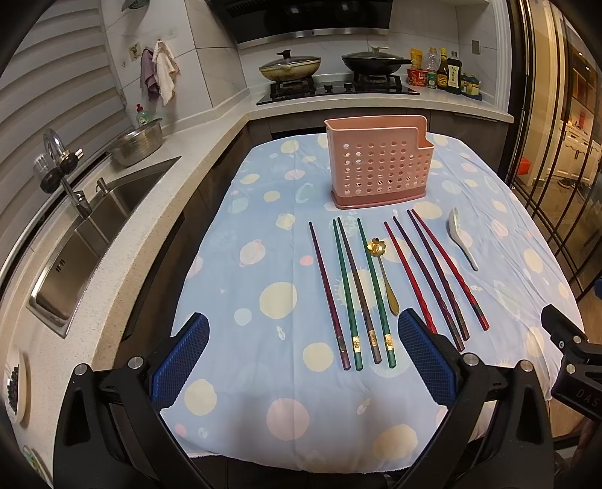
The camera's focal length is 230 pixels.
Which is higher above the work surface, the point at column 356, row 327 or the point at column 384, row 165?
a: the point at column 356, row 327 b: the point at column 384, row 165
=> b: the point at column 384, row 165
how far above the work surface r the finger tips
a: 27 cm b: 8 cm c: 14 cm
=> c: 14 cm
